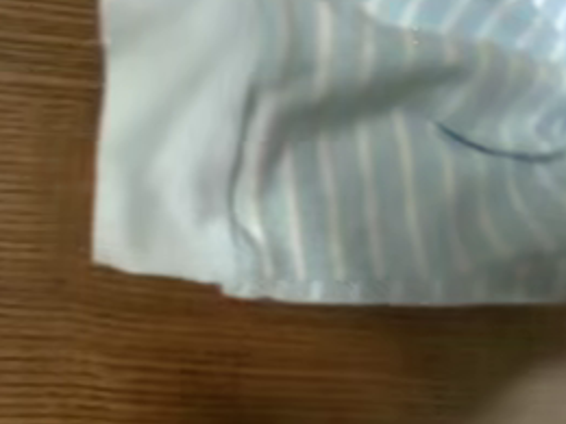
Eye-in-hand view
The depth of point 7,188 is 16.3 centimetres.
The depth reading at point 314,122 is 17.8 centimetres.
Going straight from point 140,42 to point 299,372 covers 9.3 centimetres.
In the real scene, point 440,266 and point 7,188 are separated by 11.2 centimetres, point to point.
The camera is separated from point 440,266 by 19.2 centimetres.
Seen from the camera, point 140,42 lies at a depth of 16.9 centimetres.
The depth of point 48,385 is 16.8 centimetres.
